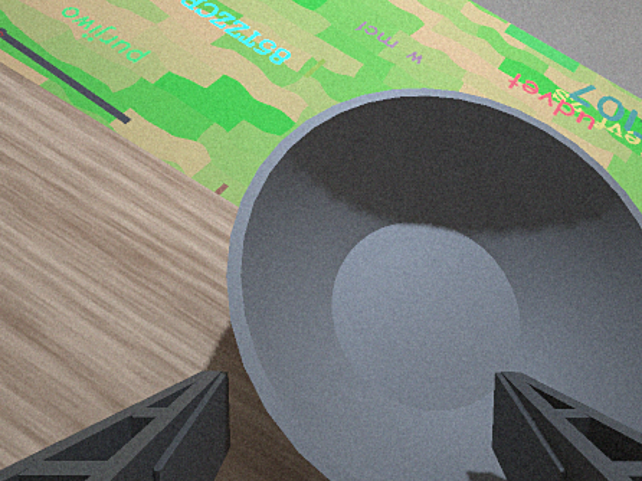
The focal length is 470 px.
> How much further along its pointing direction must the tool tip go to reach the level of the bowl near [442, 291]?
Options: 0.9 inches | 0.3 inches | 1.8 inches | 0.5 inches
1.8 inches
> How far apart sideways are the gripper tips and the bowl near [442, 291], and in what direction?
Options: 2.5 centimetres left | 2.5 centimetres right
2.5 centimetres right
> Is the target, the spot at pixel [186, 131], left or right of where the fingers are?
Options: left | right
left
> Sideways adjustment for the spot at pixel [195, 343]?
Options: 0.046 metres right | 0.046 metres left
0.046 metres left
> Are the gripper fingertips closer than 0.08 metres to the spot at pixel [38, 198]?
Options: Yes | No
No
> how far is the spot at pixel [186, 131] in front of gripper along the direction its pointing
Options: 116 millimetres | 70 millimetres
70 millimetres
